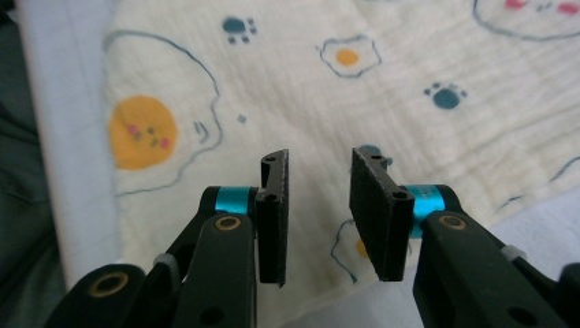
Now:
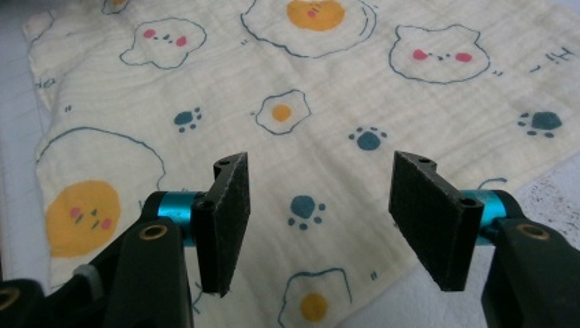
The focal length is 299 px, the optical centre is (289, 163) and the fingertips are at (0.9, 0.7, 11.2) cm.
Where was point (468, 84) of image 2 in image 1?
[570, 42]
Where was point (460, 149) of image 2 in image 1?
[550, 119]
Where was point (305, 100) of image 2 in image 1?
[374, 47]
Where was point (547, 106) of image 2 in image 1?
out of view
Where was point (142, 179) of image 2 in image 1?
[195, 100]
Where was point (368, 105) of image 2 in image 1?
[447, 60]
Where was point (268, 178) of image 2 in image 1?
[335, 118]
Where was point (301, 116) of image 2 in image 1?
[370, 63]
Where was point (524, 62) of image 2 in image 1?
out of view
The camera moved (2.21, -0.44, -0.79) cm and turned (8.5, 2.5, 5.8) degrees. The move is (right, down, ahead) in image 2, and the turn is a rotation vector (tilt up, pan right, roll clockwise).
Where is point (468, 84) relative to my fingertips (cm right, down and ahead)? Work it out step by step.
In image 1: (570, 42)
Lens distortion: small
With the camera's turn undone = (570, 42) rotated by (-8.5, -2.5, -5.8) degrees = (523, 70)
Parallax in x = 523 - 468 = 55 px
Pixels from centre = 523 - 289 = 234 px
Depth = (focal length × move right - pixels from centre × move ahead) / parallax = (299 × 2.21 - 234 × (-0.79)) / 55 = (660.79 - (-184.86)) / 55 = 845.65 / 55 = 15.4 cm
Right of the camera ≈ 9.3 cm
Down from the camera ≈ -4.2 cm
Offset = (right, down, depth) - fingertips = (9.3, -4.2, 15.4) - (0.9, 0.7, 11.2) = (8.4, -4.9, 4.2) cm
Is that point where the fingertips would close? no
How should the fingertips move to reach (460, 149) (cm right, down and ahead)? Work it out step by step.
In image 1: (550, 119)
Lens distortion: small
With the camera's turn undone = (550, 119) rotated by (-8.5, -2.5, -5.8) degrees = (521, 140)
Parallax in x = 521 - 460 = 61 px
Pixels from centre = 521 - 289 = 232 px
Depth = (focal length × move right - pixels from centre × move ahead) / parallax = (299 × 2.21 - 232 × (-0.79)) / 61 = (660.79 - (-183.28)) / 61 = 844.07 / 61 = 13.8 cm
Right of the camera = (x - centre x) × depth / focal length = (460 - 289) × 13.8 / 299 = 7.9 cm
Down from the camera = (y - centre y) × depth / focal length = (149 - 163) × 13.8 / 299 = -0.6 cm
Offset = (right, down, depth) - fingertips = (7.9, -0.6, 13.8) - (0.9, 0.7, 11.2) = (7.0, -1.3, 2.6) cm
Is that point where the fingertips would close? no
